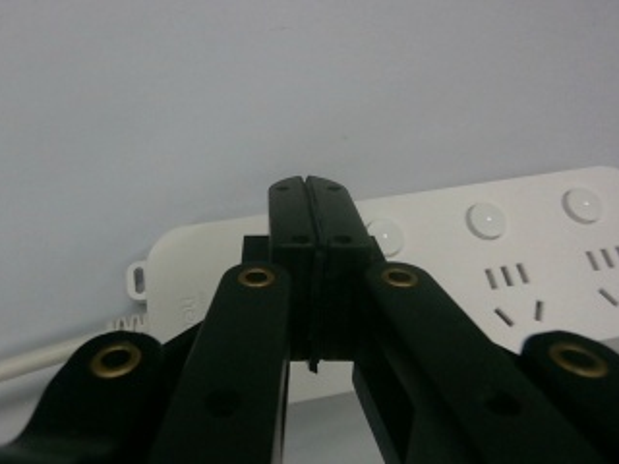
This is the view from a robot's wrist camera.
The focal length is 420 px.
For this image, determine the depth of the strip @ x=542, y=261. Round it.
Approximately 7 in.
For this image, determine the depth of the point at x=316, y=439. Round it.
Approximately 6 in.
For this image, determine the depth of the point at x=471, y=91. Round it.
Approximately 9 in.
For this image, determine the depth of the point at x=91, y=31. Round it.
Approximately 9 in.
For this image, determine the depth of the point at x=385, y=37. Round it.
Approximately 10 in.
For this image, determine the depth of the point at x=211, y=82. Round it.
Approximately 9 in.
